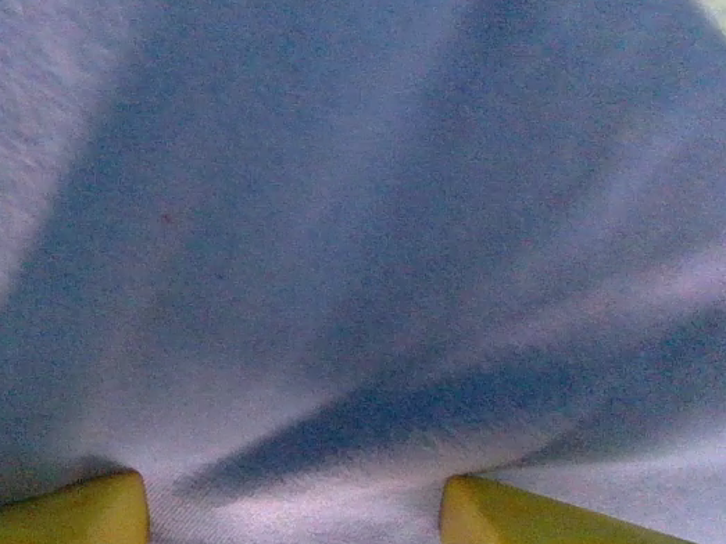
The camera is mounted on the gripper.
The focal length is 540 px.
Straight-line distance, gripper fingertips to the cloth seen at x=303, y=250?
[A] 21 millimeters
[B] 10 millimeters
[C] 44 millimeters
C
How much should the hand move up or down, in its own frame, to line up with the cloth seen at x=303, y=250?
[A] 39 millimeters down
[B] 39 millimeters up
B
